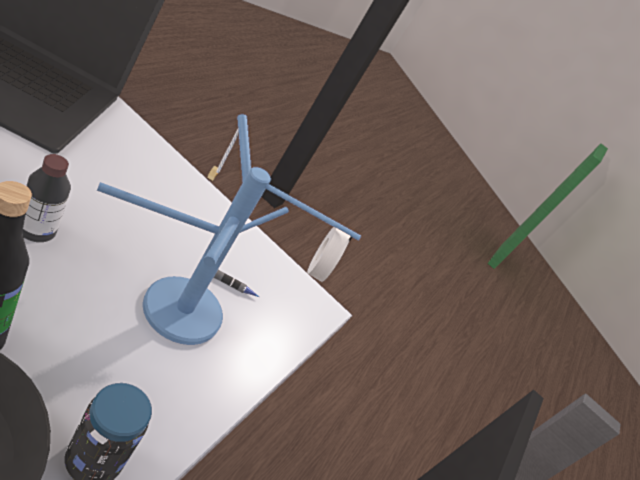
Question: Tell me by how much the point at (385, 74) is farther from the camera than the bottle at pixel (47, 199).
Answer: 359.9 cm

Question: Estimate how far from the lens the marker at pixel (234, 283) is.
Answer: 92.2 cm

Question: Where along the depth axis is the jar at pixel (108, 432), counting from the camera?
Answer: 55.7 cm

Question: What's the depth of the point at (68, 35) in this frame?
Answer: 108.7 cm

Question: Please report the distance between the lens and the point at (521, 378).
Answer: 252.4 cm

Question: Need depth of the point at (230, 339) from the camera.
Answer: 85.6 cm

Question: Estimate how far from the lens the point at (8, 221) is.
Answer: 54.9 cm

